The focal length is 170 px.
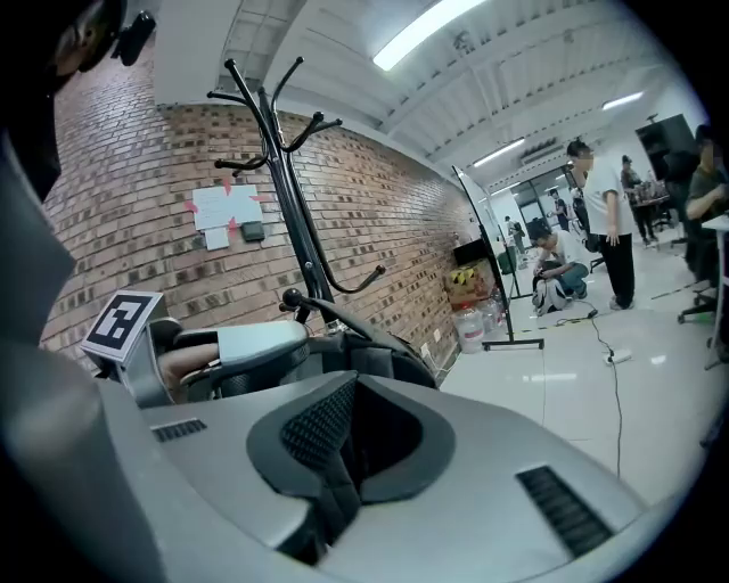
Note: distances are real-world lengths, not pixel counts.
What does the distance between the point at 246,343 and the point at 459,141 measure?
365.0 cm

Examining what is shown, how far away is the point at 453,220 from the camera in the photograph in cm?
234.1

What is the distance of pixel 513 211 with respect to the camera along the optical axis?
9.395 feet

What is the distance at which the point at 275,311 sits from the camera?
2.094 ft

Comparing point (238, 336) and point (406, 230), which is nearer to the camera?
point (238, 336)

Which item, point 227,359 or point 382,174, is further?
point 382,174

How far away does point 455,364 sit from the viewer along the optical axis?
1.406 meters

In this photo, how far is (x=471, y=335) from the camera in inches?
56.57

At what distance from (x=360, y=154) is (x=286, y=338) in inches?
63.63

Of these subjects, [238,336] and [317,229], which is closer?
[238,336]

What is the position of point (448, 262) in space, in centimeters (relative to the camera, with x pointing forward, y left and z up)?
(178.9, -95.6, 30.3)

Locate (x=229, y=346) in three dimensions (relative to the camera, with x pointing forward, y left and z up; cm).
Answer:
(10.0, 9.3, -4.0)

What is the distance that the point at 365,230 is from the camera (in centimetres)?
105.4

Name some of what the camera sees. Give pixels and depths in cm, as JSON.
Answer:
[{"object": "bag", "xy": [365, 354], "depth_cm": 20.2}]

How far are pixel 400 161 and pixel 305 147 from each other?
1254mm

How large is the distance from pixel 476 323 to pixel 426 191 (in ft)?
5.367

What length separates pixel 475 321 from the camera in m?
1.423

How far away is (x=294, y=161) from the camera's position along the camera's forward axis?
82.4cm
